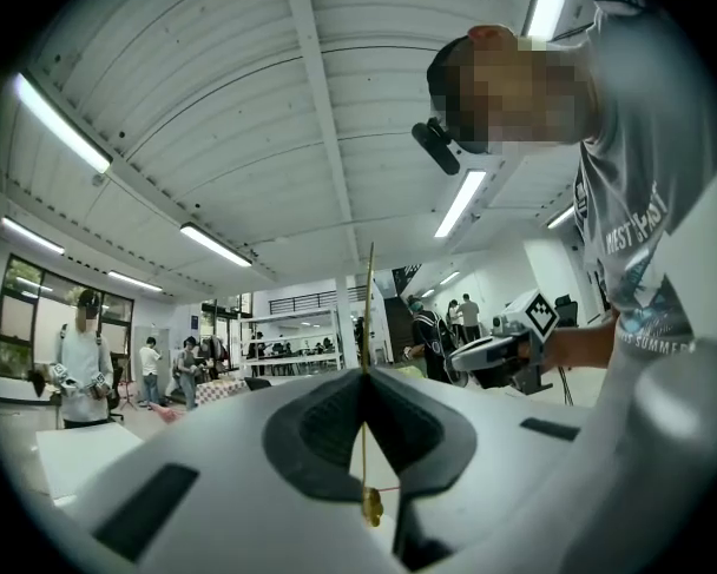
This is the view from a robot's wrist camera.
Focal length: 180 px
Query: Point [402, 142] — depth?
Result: Roughly 4.3 ft
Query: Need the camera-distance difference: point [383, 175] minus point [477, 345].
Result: Roughly 4.7 ft
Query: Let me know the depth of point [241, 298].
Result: Roughly 18.8 ft
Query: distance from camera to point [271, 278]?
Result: Roughly 11.5 ft
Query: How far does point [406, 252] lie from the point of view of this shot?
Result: Roughly 12.2 ft
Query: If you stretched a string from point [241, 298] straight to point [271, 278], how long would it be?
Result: Roughly 10.9 ft
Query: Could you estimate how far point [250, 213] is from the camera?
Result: Roughly 6.1 ft
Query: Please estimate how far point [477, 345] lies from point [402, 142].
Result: Roughly 5.8 ft
